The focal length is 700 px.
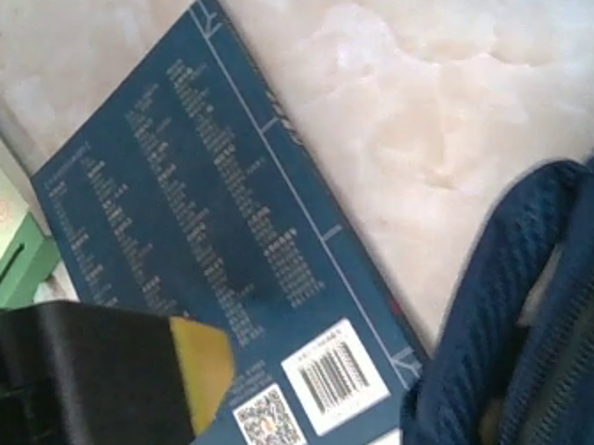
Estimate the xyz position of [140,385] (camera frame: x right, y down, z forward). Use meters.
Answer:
(-0.043, 0.044, 0.186)

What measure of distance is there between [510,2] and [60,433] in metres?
0.19

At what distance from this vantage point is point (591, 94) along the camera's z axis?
210 millimetres

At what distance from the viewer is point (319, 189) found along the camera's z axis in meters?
0.25

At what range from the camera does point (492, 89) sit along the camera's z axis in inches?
8.94

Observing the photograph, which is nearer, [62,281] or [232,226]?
[232,226]

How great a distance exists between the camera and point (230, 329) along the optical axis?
271mm

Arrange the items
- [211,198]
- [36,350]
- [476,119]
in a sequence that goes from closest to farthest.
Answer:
[36,350] → [476,119] → [211,198]

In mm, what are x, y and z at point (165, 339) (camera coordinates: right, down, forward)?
(-37, 33, 192)

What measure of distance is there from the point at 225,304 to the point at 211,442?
0.06 m

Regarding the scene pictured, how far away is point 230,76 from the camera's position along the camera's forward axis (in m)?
0.27

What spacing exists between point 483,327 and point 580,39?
99mm

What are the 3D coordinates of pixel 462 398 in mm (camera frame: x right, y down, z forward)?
(41, 44, 174)

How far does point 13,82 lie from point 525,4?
26.4 cm

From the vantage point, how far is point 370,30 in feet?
0.83

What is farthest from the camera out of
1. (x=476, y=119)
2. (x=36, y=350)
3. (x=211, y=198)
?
(x=211, y=198)

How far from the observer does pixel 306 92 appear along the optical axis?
0.871 feet

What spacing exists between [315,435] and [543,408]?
0.378ft

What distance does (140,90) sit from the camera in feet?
0.99

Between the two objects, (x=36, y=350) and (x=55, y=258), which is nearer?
(x=36, y=350)

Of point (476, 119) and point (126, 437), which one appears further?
point (476, 119)

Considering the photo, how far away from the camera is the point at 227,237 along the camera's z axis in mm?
273

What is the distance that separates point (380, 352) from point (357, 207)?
0.05 metres
